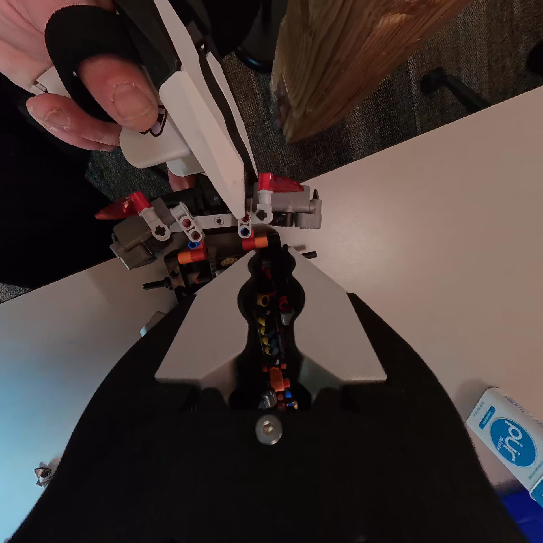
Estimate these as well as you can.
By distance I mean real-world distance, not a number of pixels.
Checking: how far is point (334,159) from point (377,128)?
18.2 cm.

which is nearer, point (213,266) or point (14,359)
Point (213,266).

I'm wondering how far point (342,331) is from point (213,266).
8.5 cm.

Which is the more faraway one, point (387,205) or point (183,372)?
Point (387,205).

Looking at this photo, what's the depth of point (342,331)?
7.8 cm.

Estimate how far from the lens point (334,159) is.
85.2 cm.

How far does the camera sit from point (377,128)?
82.9 cm.

